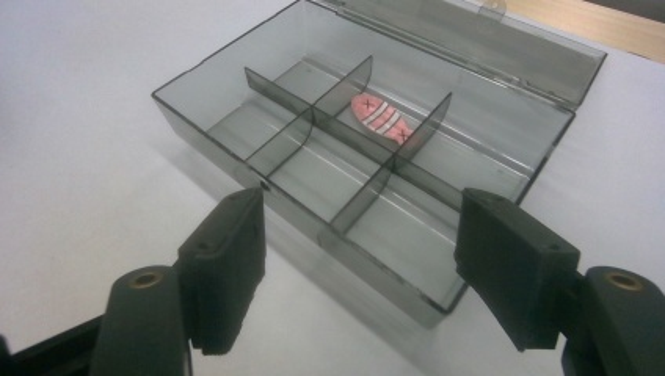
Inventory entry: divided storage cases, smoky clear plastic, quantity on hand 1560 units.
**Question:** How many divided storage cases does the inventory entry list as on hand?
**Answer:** 1560 units

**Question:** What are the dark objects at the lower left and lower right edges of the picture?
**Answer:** The gripper's fingers

**Question:** Checking: how far is point (653, 102) from the pink fish @ (380, 118)?
**Answer:** 18.7 cm.

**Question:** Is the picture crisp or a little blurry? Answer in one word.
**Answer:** Blurry

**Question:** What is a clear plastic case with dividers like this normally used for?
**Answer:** It is used to store small items and keep them sorted in separate sections.

